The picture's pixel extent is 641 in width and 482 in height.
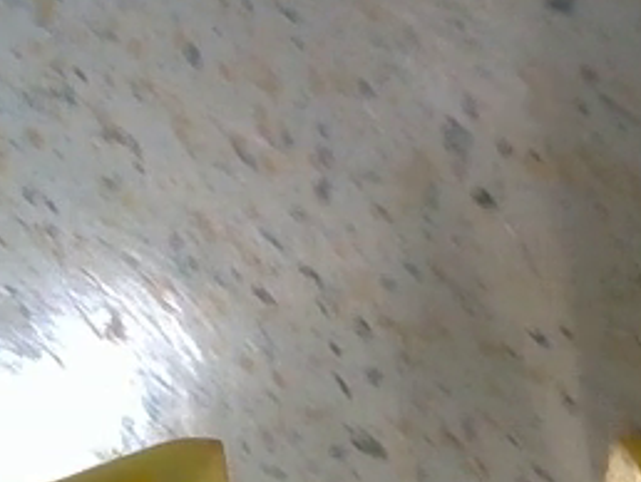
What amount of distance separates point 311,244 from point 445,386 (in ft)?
0.068

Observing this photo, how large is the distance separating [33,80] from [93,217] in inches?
0.75

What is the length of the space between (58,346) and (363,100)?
75 mm

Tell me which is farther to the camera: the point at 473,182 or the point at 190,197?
the point at 190,197

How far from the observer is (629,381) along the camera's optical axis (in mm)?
88

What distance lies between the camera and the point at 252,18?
99 mm

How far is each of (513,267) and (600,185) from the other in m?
0.013

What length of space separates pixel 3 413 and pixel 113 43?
7.9cm

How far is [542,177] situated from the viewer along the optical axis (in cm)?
8.5

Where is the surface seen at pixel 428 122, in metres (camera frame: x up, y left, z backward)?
(0.011, -0.010, -0.090)

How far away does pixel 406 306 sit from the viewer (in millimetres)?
102

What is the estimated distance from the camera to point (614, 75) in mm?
77

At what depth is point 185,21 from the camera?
10.5 cm

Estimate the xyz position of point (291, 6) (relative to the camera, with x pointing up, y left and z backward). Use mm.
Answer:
(23, 3, -95)

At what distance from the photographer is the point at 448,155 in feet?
0.297

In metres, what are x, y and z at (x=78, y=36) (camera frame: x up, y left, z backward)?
(0.025, 0.029, -0.117)

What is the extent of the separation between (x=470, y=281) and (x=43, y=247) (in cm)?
7.0

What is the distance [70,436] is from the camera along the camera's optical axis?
6.18 inches

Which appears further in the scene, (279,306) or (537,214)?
(279,306)

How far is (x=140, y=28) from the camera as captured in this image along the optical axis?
0.110 meters
